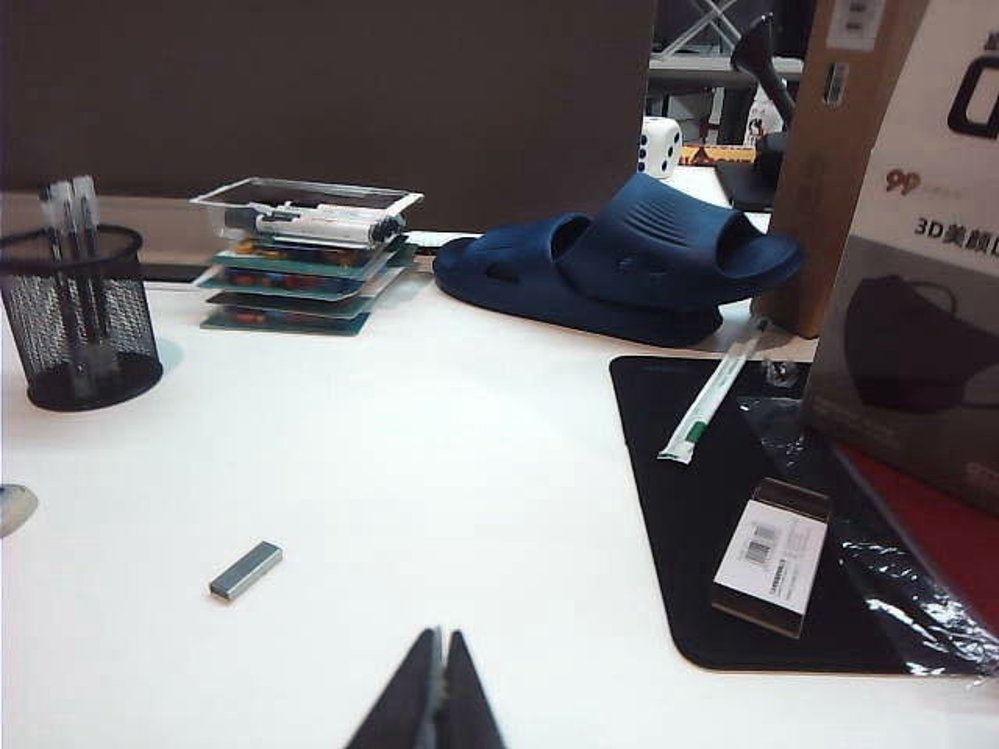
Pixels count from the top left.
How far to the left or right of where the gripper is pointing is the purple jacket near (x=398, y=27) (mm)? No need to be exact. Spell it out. Not in this picture.
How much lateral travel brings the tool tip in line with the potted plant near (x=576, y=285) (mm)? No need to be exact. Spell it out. No potted plant in this image.
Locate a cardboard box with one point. (x=921, y=234)
